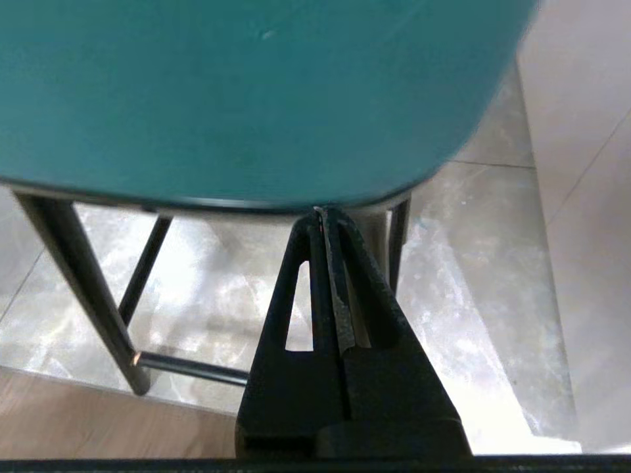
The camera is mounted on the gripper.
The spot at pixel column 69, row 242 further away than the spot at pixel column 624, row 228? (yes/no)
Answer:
No.
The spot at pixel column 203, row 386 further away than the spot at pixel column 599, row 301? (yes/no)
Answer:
Yes.
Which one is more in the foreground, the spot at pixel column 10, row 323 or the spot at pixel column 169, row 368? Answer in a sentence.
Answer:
Between the spot at pixel column 10, row 323 and the spot at pixel column 169, row 368, the lens is nearest to the spot at pixel column 169, row 368.
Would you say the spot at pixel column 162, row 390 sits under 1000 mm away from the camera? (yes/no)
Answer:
Yes.
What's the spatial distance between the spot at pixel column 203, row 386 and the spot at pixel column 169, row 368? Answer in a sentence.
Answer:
A straight line from the spot at pixel column 203, row 386 to the spot at pixel column 169, row 368 would be 128 mm long.
